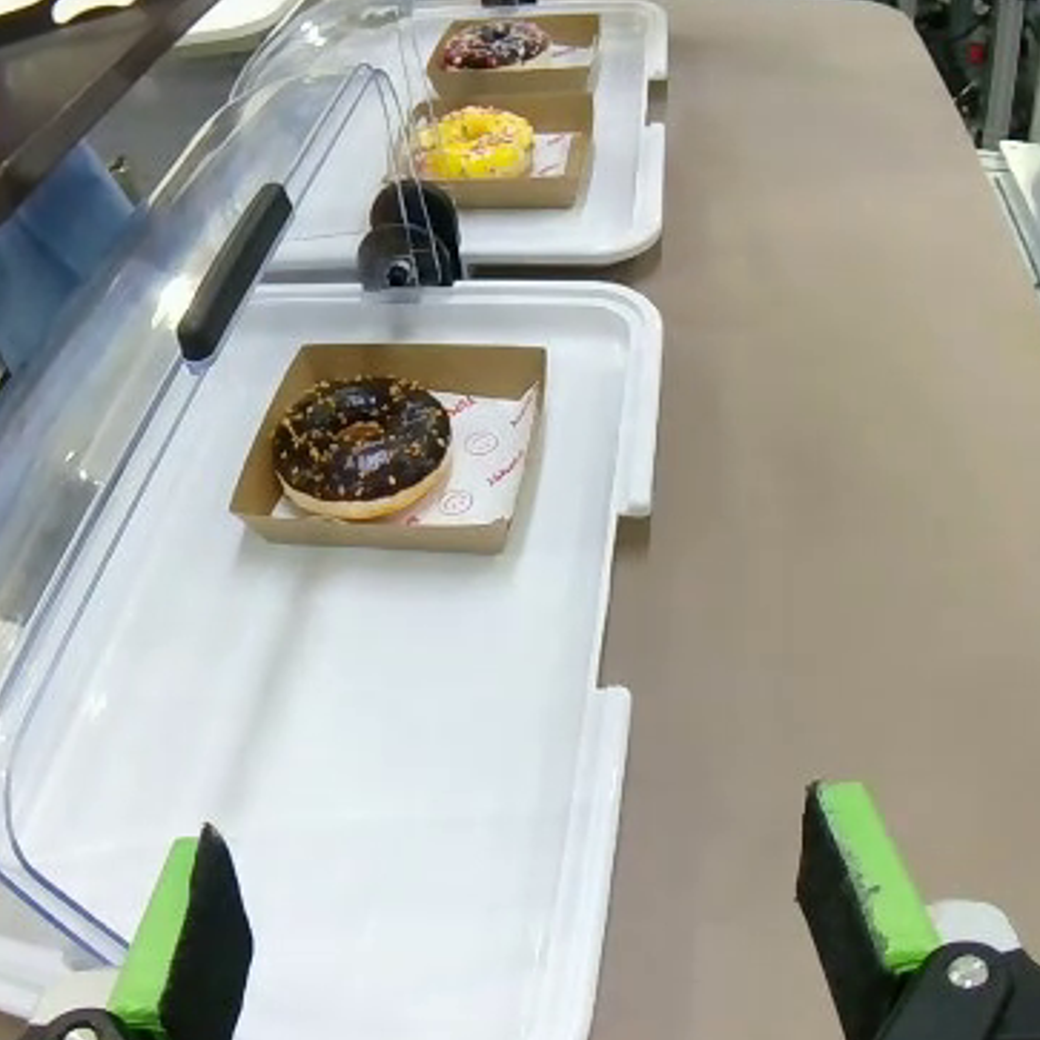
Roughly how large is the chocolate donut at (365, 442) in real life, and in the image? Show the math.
True size ≈ 9.0 cm
Edge pixels: (273, 448), (448, 448)
Size in the image = 448 − 273 = 175 px
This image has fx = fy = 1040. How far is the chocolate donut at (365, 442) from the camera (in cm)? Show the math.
Depth = focal length × true size / size in the image = 1040 × 9.0 / 175 = 53.5 cm
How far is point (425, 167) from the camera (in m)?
0.712
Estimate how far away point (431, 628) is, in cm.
47.6
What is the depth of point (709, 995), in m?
0.348
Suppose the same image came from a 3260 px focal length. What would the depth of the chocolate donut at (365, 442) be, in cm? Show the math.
Depth = focal length × true size / size in the image = 3260 × 9.0 / 175 = 167.7 cm
